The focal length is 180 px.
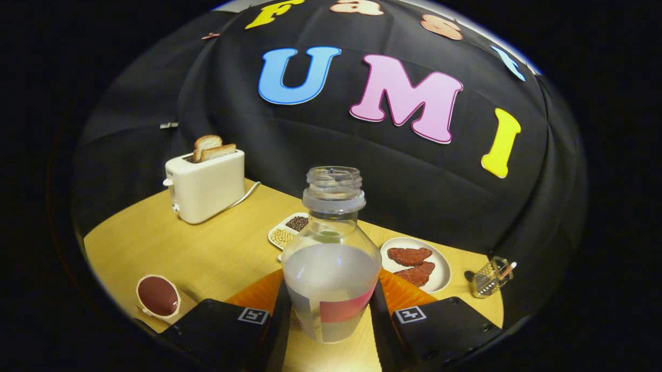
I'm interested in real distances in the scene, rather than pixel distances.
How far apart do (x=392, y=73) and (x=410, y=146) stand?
11.14 inches

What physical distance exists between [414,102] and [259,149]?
0.58 metres

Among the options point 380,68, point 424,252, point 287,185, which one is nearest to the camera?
point 424,252

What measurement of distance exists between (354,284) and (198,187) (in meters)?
0.40

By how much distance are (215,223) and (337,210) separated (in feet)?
1.41

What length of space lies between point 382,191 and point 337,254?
0.52m

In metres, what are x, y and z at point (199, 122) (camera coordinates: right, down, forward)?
(-0.670, -0.385, 0.668)

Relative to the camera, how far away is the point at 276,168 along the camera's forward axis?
0.65 metres

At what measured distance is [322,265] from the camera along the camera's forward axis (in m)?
0.08

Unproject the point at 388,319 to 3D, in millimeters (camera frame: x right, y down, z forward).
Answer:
(29, 78, 62)

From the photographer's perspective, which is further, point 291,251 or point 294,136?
point 294,136

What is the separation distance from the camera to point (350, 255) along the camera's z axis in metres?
0.09

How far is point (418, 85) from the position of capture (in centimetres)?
41.9

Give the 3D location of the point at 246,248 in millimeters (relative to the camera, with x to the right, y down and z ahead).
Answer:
(-178, 147, 323)

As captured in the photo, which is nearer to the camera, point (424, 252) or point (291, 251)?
point (291, 251)

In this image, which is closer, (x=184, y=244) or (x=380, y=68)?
(x=184, y=244)

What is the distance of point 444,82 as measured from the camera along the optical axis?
0.39 meters

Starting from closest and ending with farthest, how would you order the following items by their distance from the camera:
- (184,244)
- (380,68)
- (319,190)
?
(319,190)
(184,244)
(380,68)

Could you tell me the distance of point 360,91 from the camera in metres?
0.48

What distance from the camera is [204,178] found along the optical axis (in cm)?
33.5

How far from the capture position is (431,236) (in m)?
0.58

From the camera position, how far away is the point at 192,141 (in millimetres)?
721

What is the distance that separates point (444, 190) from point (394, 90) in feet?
1.33
